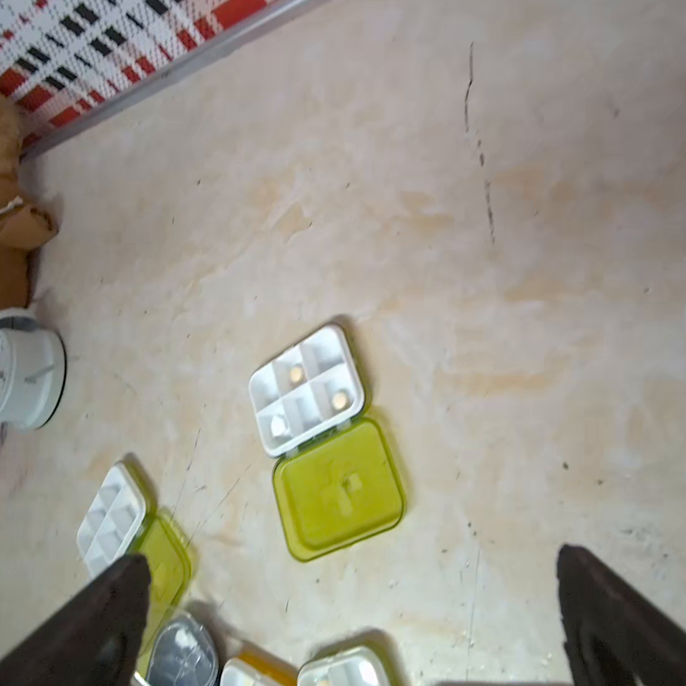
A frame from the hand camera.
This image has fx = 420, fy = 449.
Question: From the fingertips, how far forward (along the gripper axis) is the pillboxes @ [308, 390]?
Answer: approximately 204 millimetres

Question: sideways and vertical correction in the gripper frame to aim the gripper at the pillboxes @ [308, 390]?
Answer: 31 millimetres to the left / 76 millimetres down

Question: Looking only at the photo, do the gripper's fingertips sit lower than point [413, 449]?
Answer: yes

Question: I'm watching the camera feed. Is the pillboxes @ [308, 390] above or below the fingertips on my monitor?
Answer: above

